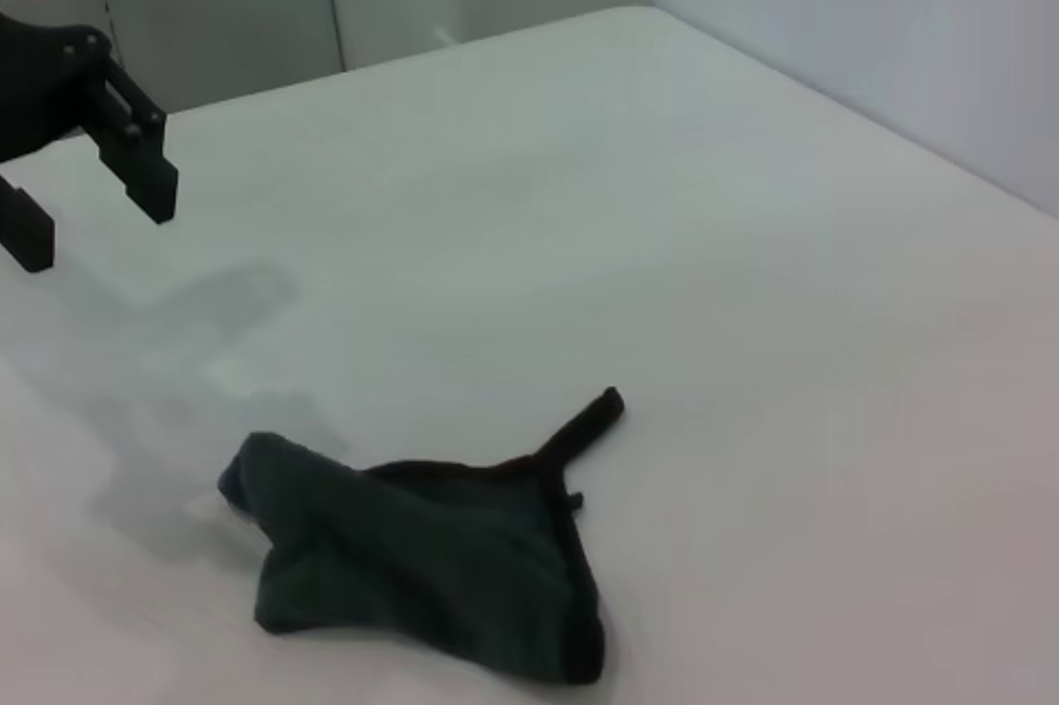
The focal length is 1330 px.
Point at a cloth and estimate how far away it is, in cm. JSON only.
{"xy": [458, 556], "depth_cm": 42.1}
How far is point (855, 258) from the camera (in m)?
0.58
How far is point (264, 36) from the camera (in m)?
1.90
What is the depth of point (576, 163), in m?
0.69
